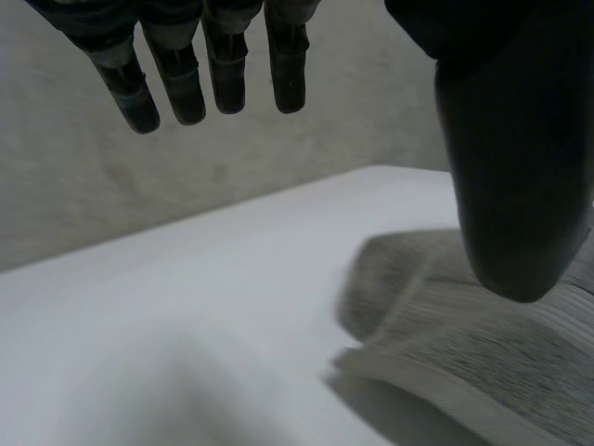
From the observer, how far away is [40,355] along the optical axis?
0.322 m

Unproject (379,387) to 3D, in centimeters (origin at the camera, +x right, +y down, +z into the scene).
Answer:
(5.5, 11.0, 24.5)

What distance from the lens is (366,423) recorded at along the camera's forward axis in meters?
0.220

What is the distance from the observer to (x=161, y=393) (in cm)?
26.1

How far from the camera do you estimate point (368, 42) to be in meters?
0.873

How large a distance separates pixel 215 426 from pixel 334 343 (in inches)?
4.30

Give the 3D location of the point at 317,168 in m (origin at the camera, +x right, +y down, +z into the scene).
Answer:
(0.047, -0.135, 0.861)

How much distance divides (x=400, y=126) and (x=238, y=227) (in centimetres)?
62.7

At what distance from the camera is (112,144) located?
58.6 cm

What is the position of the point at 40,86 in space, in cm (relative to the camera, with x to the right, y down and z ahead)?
(-36.7, -19.8, 51.4)

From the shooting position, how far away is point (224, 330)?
0.328 m

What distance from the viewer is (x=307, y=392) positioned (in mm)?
248

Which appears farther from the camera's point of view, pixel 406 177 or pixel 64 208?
pixel 406 177

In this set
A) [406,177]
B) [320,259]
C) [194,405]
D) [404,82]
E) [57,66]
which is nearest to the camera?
[194,405]

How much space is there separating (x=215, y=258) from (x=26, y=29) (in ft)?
1.332

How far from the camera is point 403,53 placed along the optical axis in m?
0.952

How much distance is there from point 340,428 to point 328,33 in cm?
79.6

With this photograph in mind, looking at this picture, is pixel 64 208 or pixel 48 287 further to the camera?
pixel 64 208

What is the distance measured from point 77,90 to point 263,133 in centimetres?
33.4

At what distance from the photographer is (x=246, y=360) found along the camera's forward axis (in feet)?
0.936

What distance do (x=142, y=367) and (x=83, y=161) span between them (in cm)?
40.8

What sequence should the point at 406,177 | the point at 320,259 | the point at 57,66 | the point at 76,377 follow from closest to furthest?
1. the point at 76,377
2. the point at 320,259
3. the point at 57,66
4. the point at 406,177
